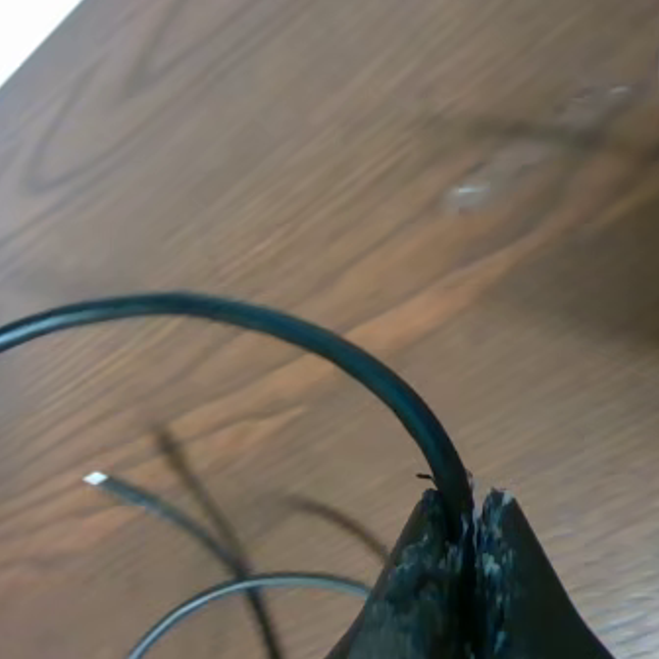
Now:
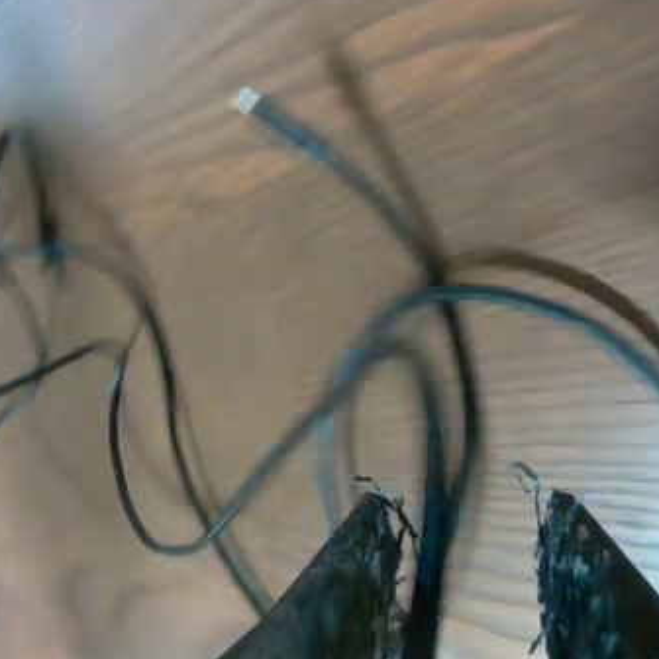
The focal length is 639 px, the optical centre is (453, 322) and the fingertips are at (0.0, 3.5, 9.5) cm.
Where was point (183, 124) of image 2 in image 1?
[31, 497]
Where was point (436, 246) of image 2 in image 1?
[245, 560]
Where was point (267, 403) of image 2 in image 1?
out of view
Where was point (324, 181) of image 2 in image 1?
[158, 525]
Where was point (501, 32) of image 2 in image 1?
[267, 415]
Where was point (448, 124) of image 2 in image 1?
[241, 473]
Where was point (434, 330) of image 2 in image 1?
[243, 618]
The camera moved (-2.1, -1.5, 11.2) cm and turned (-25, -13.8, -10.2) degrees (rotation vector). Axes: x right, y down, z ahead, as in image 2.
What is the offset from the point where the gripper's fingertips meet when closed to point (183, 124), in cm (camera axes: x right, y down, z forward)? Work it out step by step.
Same point in image 1: (31, 497)
Lens distortion: too large to triangulate
Estimated depth ≈ 29.0 cm
Right of the camera ≈ -12.4 cm
Down from the camera ≈ -9.1 cm
Offset = (right, down, depth) - fingertips = (-12.4, -9.1, 29.0) - (0.0, 3.5, 9.5) = (-12.4, -12.6, 19.5) cm
Between the fingers? no
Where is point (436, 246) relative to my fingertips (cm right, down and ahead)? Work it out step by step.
Same point in image 1: (245, 560)
Lens distortion: small, but the parallax is too slight for a reliable depth
Estimated depth ≈ 19.9 cm
Right of the camera = (x - centre x) × depth / focal length = (436 - 453) × 19.9 / 639 = -0.5 cm
Down from the camera = (y - centre y) × depth / focal length = (246 - 322) × 19.9 / 639 = -2.4 cm
Offset = (right, down, depth) - fingertips = (-0.5, -2.4, 19.9) - (0.0, 3.5, 9.5) = (-0.5, -5.9, 10.4) cm
Between the fingers? no
